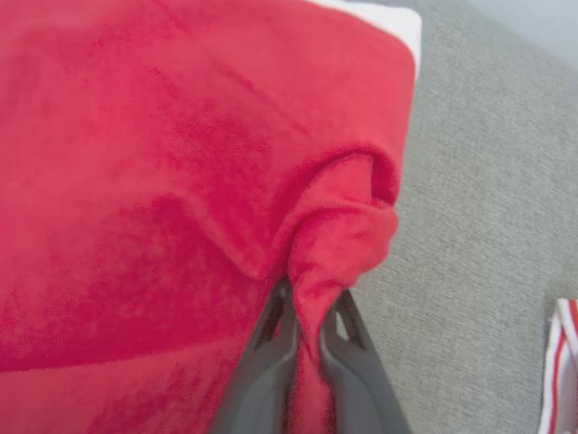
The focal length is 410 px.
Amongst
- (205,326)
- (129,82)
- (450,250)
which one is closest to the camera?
(205,326)

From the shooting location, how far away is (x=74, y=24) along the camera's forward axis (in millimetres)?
160

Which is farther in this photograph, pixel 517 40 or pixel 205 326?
pixel 517 40

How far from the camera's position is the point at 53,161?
146 mm

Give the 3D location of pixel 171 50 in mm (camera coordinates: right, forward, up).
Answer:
(-42, 160, 59)

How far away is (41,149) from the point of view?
0.480 feet

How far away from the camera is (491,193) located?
0.688 feet

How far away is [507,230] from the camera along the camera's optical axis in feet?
0.67

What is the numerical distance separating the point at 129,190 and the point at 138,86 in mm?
38

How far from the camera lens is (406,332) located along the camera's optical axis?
0.17 meters

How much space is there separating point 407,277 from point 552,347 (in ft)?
0.28

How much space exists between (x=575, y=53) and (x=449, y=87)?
1.014 feet

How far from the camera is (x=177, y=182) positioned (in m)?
0.15

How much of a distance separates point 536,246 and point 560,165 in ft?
0.20

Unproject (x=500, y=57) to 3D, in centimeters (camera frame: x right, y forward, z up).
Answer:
(13.1, 25.3, 9.9)

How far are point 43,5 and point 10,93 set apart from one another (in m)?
0.04

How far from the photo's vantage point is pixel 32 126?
14.8cm

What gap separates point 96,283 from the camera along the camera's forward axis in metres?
0.14

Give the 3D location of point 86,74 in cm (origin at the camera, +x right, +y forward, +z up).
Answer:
(-7.1, 15.6, 5.0)

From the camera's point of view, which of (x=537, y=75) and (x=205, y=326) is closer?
(x=205, y=326)

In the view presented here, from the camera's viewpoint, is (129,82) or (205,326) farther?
(129,82)

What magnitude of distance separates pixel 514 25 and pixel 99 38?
1.403ft

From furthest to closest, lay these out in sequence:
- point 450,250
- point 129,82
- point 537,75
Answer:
point 537,75 → point 450,250 → point 129,82
